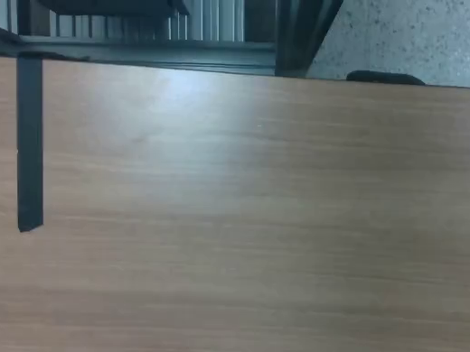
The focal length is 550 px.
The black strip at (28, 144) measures 23 millimeters across.
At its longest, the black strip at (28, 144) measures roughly 156 millimeters.
